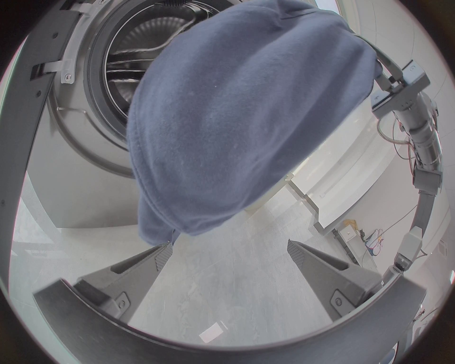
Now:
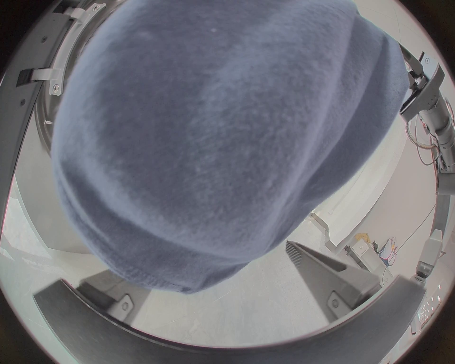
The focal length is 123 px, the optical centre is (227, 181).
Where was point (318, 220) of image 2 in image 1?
[309, 202]
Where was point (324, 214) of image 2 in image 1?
[315, 196]
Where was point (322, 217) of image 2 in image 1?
[313, 200]
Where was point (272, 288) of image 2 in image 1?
[261, 259]
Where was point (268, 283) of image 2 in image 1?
[258, 253]
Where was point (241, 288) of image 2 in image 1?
[233, 256]
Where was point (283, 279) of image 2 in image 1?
[271, 251]
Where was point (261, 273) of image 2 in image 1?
[252, 244]
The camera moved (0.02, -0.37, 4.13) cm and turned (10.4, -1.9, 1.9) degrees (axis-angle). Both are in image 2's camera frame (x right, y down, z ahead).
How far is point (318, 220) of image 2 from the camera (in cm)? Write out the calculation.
Match in image 1: (309, 202)
Lens distortion: too large to triangulate
Depth by eye ~ 206.6 cm
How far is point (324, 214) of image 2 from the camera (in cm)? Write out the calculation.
Match in image 1: (315, 196)
Lens distortion: too large to triangulate
Depth by eye ~ 199.1 cm
